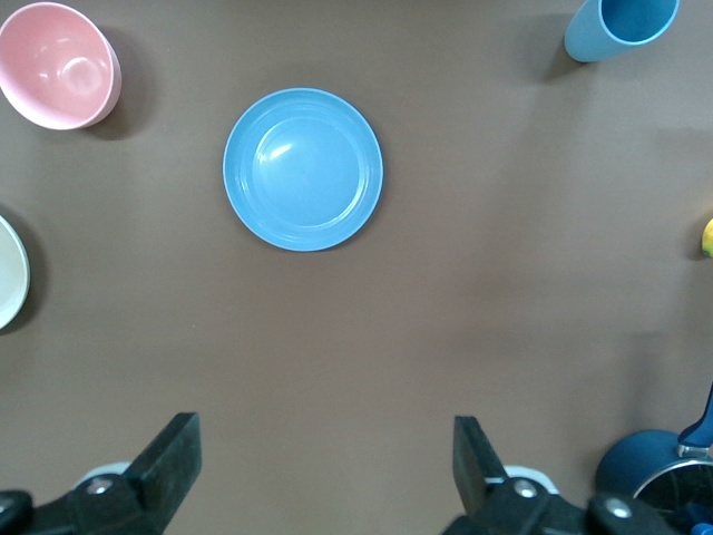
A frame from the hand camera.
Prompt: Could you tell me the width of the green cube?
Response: Not in this picture.

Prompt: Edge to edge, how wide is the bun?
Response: Not in this picture.

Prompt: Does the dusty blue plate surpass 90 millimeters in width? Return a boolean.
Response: True

